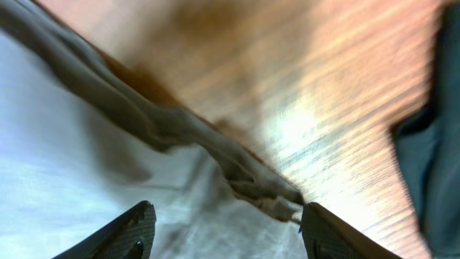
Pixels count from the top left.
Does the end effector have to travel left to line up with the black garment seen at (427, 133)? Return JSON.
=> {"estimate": false}
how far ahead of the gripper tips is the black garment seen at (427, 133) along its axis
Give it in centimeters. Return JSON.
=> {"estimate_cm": 3.9}
